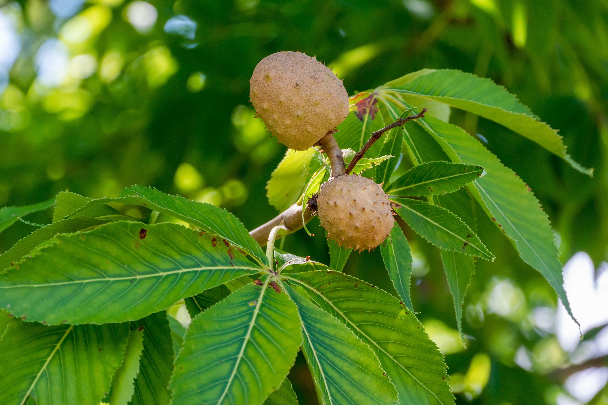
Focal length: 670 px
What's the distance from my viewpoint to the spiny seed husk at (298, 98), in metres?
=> About 0.273 metres.
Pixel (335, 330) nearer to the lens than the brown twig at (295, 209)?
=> yes
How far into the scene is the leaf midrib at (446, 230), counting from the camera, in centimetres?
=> The leaf midrib at (446, 230) sits about 28.3 centimetres away.
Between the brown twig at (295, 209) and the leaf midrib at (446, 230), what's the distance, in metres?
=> Somewhere around 0.066 metres.
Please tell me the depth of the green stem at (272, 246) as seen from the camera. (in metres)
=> The camera is 0.277 metres from the green stem at (272, 246).
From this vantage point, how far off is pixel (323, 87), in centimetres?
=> 27.6 centimetres or so.
